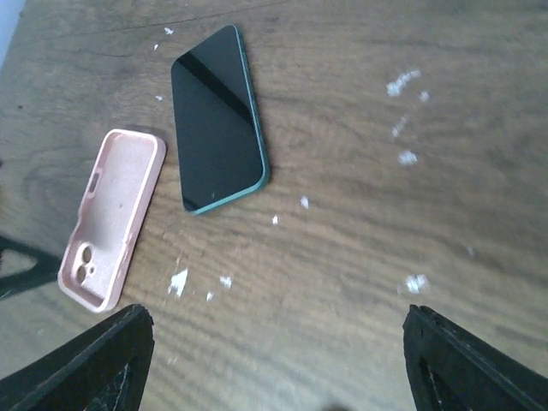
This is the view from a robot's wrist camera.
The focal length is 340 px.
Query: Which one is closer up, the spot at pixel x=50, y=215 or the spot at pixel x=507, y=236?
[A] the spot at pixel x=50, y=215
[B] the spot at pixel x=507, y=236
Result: B
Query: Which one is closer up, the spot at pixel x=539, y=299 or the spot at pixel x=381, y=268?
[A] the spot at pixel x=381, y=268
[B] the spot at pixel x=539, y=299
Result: B
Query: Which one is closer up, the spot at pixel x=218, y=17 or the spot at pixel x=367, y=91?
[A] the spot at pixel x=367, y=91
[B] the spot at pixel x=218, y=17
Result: A
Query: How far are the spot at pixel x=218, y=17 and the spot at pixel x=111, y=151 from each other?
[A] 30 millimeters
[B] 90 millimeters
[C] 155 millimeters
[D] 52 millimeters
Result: C
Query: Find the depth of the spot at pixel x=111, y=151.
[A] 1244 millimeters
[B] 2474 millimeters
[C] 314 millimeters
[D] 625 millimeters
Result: C
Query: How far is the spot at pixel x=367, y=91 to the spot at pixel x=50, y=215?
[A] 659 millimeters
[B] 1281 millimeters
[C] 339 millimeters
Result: C
